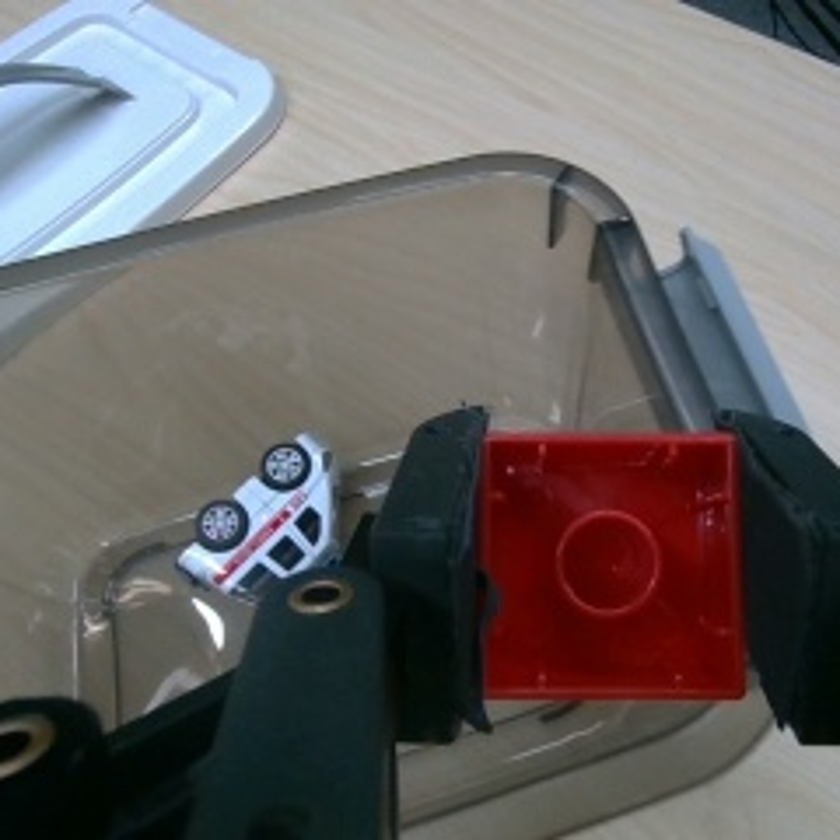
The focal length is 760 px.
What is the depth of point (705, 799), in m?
0.251
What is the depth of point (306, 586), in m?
0.071
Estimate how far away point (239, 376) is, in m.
0.260
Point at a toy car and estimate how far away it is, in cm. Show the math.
Position in the image: (267, 530)
Opposite edges: (179, 558), (333, 491)
Apparent span = √((333 - 179)² + (558 - 491)²) = 168 px
Physical span ≈ 5.3 cm
Distance = focal length × physical span / apparent span = 760 × 5.3 / 168 = 24.0 cm
